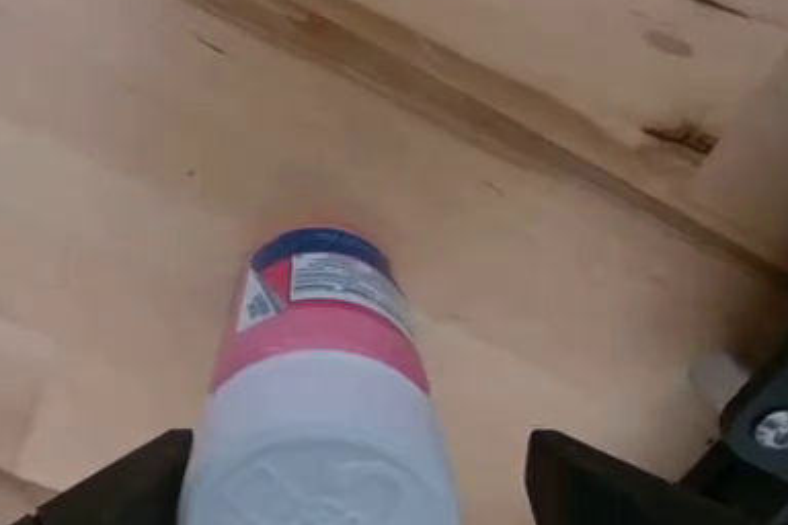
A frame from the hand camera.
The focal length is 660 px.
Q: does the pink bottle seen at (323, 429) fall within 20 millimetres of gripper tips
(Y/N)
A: N
